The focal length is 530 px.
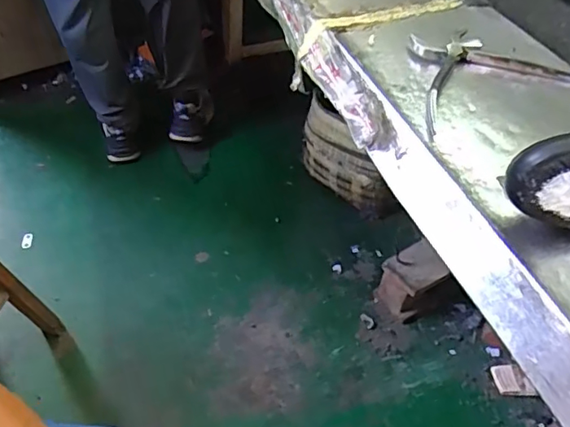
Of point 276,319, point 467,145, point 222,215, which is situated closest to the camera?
point 467,145

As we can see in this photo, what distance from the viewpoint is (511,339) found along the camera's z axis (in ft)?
1.405

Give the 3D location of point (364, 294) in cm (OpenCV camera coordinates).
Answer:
(17.4, 18.2, 124.9)

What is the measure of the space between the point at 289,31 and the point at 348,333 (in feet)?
2.205

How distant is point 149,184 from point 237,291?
1.435 feet

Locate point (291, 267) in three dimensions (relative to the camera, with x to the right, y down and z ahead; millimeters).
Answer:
(12, 126, 1274)

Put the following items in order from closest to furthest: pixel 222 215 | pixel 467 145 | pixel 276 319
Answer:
pixel 467 145 < pixel 276 319 < pixel 222 215

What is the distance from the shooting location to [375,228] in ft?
4.679

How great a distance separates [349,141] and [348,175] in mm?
93

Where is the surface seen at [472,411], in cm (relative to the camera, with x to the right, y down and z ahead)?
(35.3, 37.9, 109.4)

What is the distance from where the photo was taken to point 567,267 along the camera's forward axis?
0.442 m

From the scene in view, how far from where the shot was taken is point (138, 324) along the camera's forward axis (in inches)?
46.22

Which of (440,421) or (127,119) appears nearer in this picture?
(440,421)

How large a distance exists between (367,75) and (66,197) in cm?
104.7

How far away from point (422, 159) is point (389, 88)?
4.68 inches

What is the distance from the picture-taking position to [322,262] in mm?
1288

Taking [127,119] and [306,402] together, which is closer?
[306,402]

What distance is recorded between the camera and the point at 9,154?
148.8 centimetres

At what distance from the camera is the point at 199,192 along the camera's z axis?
144.5 cm

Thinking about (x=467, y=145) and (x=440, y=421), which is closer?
(x=467, y=145)

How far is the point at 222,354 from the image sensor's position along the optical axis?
3.667 ft

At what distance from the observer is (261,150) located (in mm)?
1603

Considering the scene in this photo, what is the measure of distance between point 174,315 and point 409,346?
0.508 metres
